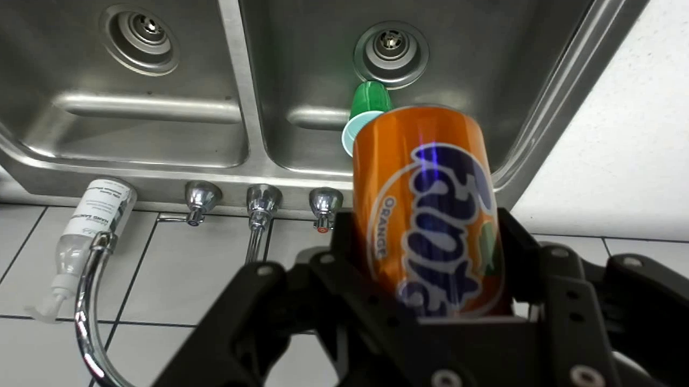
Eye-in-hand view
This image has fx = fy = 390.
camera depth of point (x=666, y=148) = 0.545 m
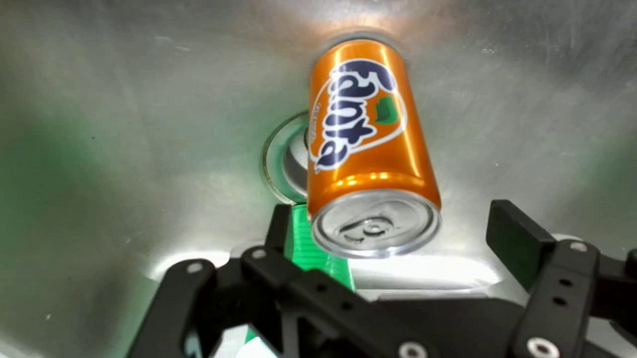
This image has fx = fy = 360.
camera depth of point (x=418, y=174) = 0.142 m
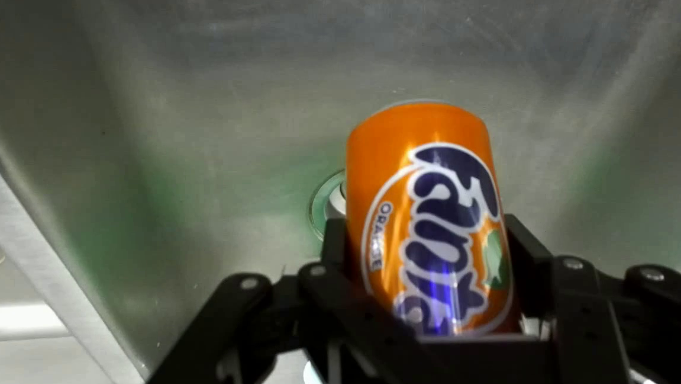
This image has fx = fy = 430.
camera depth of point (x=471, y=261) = 0.126 m
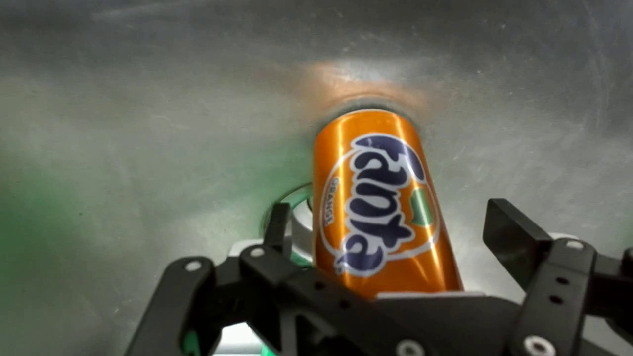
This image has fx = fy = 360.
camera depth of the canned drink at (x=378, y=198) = 0.141 m
